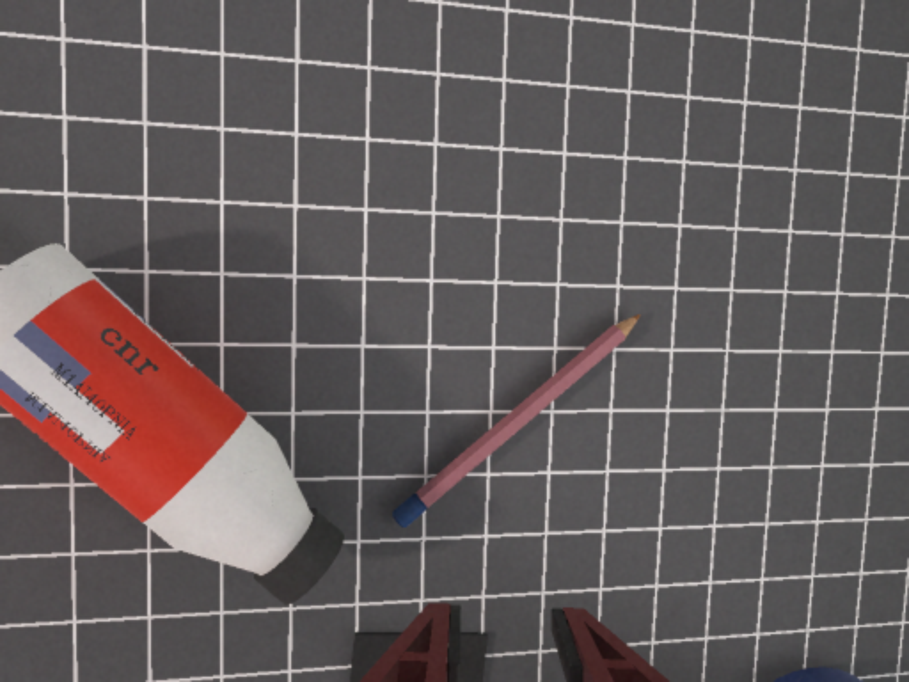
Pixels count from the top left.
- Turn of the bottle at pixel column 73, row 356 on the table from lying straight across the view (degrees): 46
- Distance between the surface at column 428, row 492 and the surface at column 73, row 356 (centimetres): 13
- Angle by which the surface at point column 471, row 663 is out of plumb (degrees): 90
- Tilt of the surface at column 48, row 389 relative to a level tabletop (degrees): 10
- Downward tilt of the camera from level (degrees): 77
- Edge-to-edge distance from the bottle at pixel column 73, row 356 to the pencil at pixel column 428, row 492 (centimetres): 2
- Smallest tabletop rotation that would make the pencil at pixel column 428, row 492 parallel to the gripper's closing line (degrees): 40
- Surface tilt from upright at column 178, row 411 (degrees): 52
